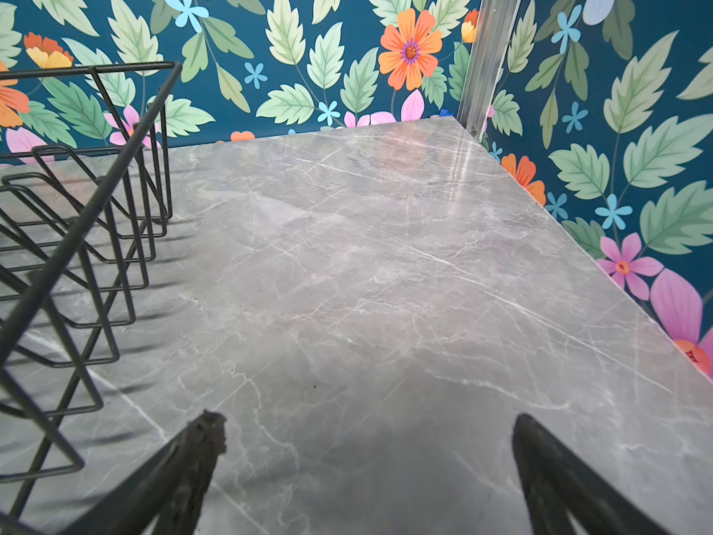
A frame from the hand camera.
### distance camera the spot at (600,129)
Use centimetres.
Roughly 28.7 centimetres from the viewpoint.

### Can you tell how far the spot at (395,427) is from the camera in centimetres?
Estimated at 17.2 centimetres.

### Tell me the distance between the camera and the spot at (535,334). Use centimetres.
It's 20.7 centimetres away.

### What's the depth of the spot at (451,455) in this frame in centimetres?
Roughly 16.3 centimetres.

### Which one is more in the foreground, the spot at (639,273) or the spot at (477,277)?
The spot at (477,277) is closest.

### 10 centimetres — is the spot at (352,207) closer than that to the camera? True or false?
False.

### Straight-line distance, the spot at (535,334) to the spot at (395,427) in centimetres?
11.6 centimetres

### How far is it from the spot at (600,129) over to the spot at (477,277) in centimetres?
They're about 20.3 centimetres apart.

